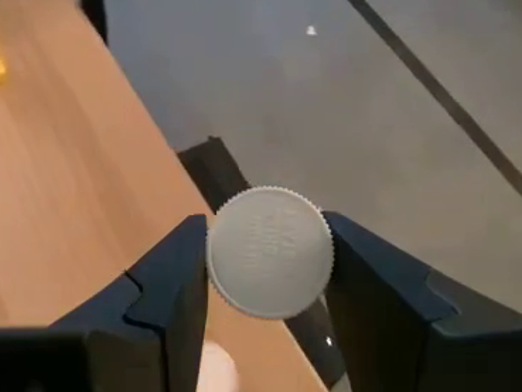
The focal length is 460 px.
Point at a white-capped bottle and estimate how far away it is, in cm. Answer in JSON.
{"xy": [272, 254], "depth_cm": 9.2}
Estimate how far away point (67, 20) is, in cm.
30.8
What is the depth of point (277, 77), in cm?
162.7
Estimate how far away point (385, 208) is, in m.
1.471
